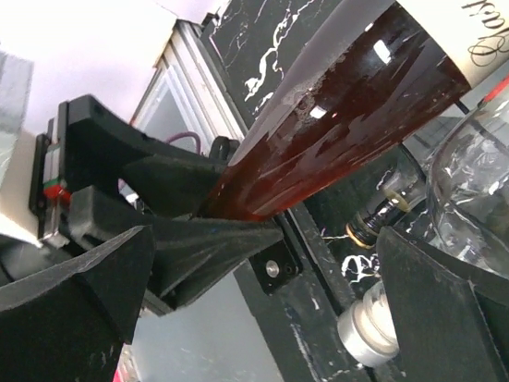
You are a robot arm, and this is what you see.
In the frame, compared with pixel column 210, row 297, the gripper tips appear higher.
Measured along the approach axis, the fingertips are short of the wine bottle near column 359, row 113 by 2.0 in.
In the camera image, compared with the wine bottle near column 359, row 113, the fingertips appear lower.
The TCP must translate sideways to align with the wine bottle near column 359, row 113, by 1.6 in right.
